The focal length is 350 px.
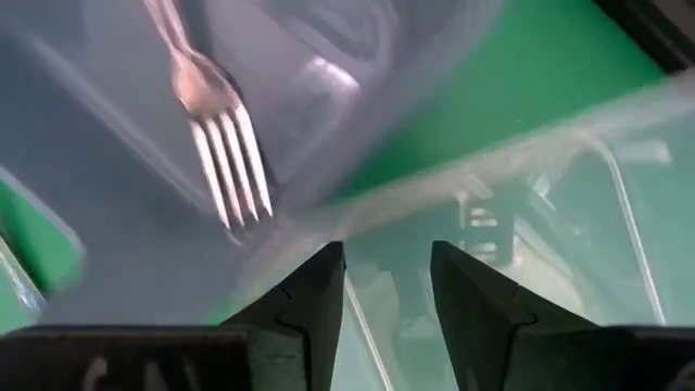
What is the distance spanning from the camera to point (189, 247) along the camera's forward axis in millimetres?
153

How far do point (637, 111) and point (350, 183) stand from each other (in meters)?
0.114

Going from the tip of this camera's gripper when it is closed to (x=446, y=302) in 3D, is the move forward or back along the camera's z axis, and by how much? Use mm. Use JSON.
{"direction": "back", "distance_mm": 19}

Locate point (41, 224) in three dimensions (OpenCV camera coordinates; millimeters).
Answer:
(-142, 12, 158)

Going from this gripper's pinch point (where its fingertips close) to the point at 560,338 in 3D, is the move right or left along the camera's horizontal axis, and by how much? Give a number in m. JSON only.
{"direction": "right", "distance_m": 0.020}

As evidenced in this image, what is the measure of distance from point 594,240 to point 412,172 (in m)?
0.076

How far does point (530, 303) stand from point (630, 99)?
0.371ft

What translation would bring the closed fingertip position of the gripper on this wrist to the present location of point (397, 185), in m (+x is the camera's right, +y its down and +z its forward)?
(0.008, -0.024, 0.033)

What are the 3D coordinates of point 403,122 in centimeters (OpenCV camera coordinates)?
(2.0, -3.0, 14.1)

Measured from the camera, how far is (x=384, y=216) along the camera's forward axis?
0.143m

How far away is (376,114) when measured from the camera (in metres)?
0.141

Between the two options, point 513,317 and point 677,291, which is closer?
point 513,317

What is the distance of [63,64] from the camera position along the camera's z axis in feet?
0.490

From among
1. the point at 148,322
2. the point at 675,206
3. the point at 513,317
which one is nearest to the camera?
the point at 513,317

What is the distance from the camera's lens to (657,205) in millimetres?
133

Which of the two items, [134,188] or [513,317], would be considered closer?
[513,317]

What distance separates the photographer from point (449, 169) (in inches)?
5.56

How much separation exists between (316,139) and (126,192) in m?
0.089

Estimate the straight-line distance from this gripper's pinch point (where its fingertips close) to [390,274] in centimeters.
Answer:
4.0

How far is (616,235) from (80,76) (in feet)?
0.753

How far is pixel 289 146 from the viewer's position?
0.144 metres

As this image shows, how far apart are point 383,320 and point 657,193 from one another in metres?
0.118

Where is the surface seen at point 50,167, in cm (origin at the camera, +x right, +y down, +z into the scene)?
(-13.5, -1.3, 15.5)

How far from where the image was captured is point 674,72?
129 mm

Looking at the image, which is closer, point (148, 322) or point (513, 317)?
point (513, 317)

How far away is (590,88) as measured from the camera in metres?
0.133

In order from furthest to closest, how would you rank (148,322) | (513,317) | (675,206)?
(148,322), (675,206), (513,317)
